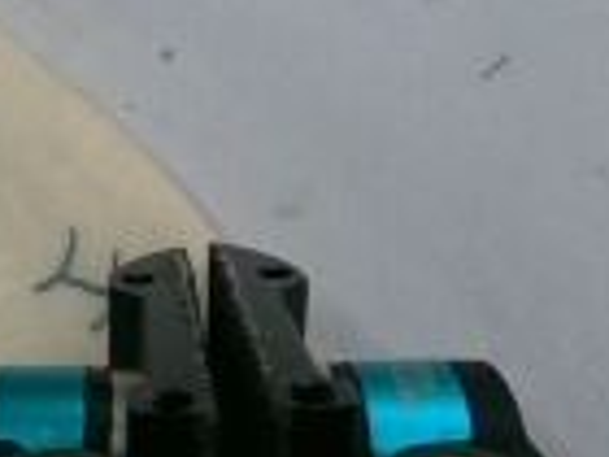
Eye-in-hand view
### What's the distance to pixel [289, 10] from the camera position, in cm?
13.9 cm

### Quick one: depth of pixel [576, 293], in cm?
11.5 cm

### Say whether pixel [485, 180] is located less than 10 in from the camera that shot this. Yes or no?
yes

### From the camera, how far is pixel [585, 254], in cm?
11.8 cm

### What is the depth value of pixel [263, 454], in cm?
7.9 cm

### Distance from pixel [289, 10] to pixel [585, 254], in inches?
2.1 in

